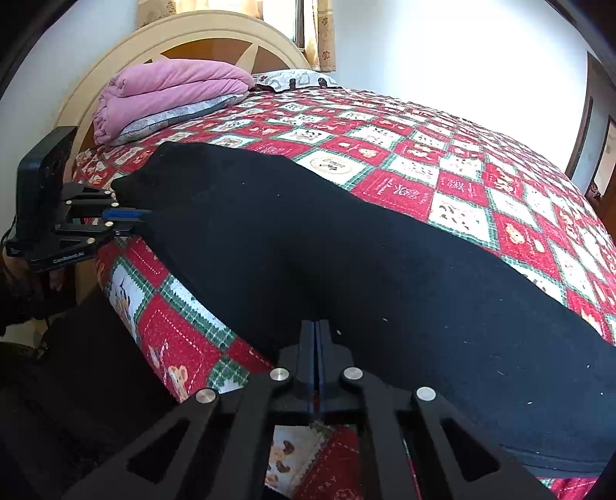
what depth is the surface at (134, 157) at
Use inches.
Around 14.5 inches.

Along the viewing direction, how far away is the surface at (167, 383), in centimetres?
The depth is 14.1 centimetres.

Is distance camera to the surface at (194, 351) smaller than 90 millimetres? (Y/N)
N.

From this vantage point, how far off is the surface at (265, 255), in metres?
Around 0.172 metres.

